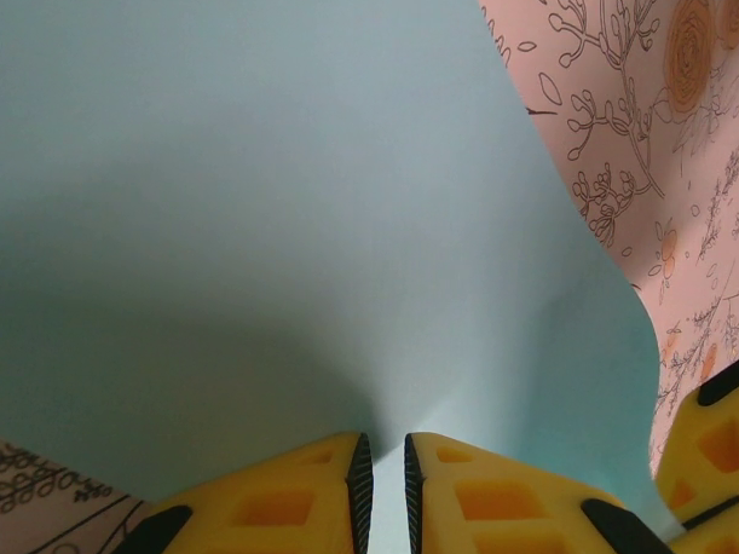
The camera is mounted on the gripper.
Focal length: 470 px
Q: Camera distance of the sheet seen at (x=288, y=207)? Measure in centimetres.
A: The depth is 7.4 centimetres.
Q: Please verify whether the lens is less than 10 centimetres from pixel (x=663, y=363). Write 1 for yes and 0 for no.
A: 0
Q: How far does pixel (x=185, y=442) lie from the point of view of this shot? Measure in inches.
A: About 2.8 inches from the camera.
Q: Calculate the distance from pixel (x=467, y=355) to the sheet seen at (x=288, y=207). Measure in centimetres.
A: It's about 5.9 centimetres.
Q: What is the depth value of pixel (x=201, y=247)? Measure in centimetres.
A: Around 6.7 centimetres.
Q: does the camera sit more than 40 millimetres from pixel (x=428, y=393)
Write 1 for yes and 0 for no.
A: 1
